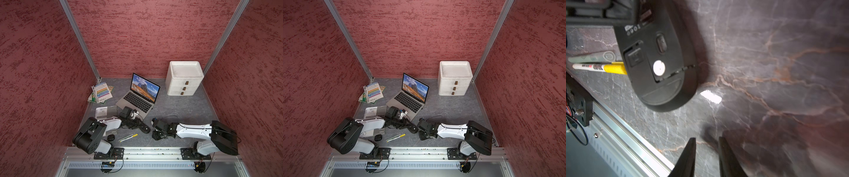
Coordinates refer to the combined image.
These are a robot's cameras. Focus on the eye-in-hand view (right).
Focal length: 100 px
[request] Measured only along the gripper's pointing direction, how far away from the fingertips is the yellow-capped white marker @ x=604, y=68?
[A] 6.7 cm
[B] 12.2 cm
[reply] A
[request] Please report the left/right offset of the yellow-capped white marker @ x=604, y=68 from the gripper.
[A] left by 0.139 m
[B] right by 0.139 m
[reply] A
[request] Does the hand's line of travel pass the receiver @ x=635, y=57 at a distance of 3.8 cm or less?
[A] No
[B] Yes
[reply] A
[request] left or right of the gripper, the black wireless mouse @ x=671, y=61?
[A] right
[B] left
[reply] B
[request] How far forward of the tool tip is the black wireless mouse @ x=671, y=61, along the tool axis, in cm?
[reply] 0.7 cm
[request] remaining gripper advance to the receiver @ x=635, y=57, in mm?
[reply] 18 mm
